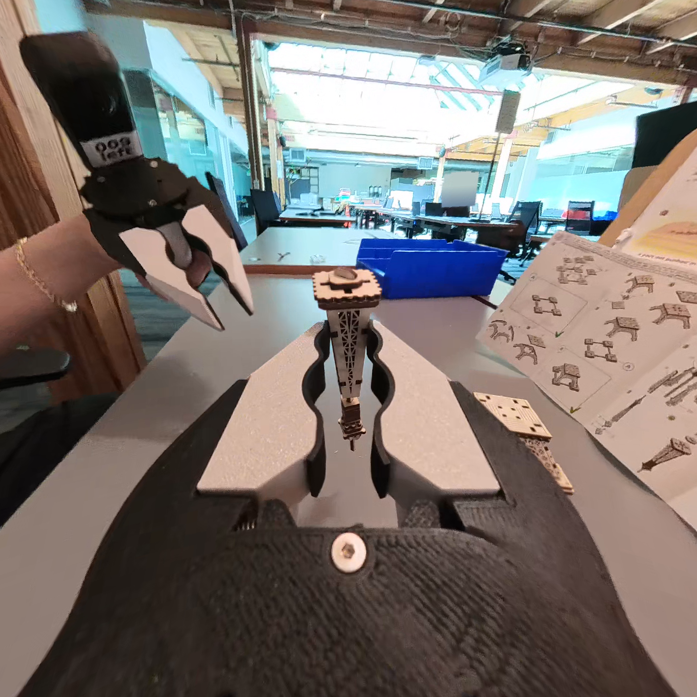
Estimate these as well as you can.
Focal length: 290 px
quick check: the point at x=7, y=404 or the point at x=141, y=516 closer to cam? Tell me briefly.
I'd say the point at x=141, y=516.

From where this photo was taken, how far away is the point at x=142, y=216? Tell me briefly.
The camera is 23 cm from the point at x=142, y=216.

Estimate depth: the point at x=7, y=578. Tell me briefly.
The point at x=7, y=578 sits about 15 cm away.

